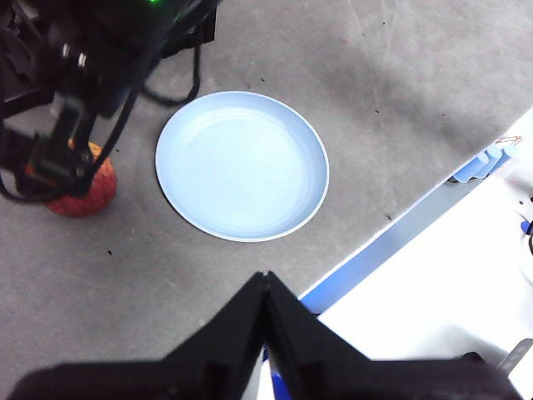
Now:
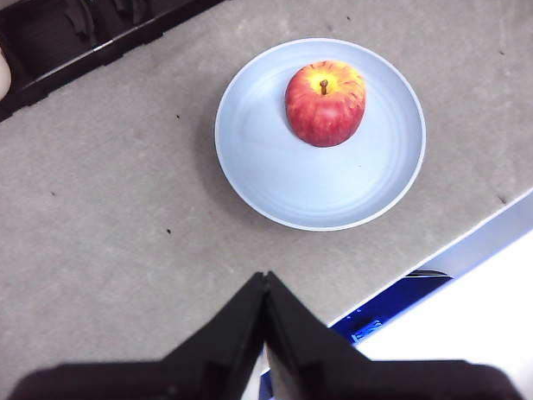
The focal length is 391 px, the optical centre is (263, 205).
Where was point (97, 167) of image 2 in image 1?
hidden
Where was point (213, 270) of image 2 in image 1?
[155, 286]
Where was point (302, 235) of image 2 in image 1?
[237, 249]
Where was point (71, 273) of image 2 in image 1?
[5, 297]
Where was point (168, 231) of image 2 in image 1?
[109, 252]
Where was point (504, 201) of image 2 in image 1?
[390, 218]
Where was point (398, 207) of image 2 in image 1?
[313, 225]
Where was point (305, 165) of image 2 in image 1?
[235, 191]
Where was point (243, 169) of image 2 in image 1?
[181, 195]
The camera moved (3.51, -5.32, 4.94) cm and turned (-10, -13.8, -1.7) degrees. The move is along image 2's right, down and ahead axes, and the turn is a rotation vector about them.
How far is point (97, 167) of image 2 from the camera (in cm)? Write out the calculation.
In image 1: hidden, so can't triangulate
Depth by eye ≈ 39.6 cm
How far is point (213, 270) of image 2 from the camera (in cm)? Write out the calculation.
In image 1: (155, 286)
Lens distortion: small
With the camera's turn undone = (155, 286) rotated by (10, 13.8, 1.7) degrees = (252, 213)
Parallax in y = 213 − 270 = -57 px
Pixels from centre = 213 − 205 = 8 px
Depth = (focal length × move down − pixels from centre × move ahead) ÷ parallax = (391 × (-5.32) − 8 × 4.94) ÷ (-57) = (-2080.12 − 39.52) ÷ (-57) = -2119.64 ÷ (-57) = 37.2 cm
